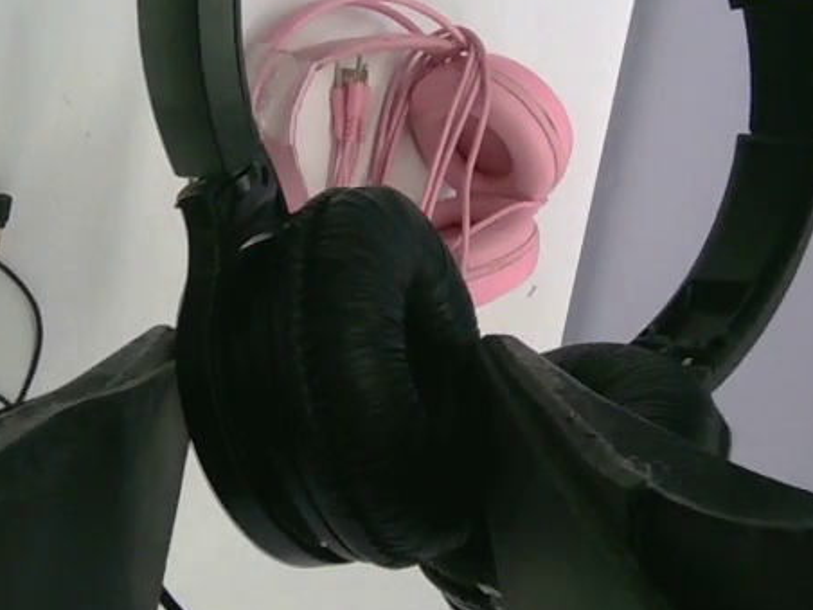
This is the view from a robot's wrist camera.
Would a line sliding down from the top of the photo reach the pink headphones at (481, 110) before the padded ear cup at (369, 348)? yes
Suppose a hand passes sideways just in front of the lens, blocking the pink headphones at (481, 110) earlier than the black headphones at (326, 324). From which side, left or right, did it enter? right
A point further along the ray from the black headphones at (326, 324) past the pink headphones at (481, 110) lies on which side of the pink headphones at (481, 110), left or right? right
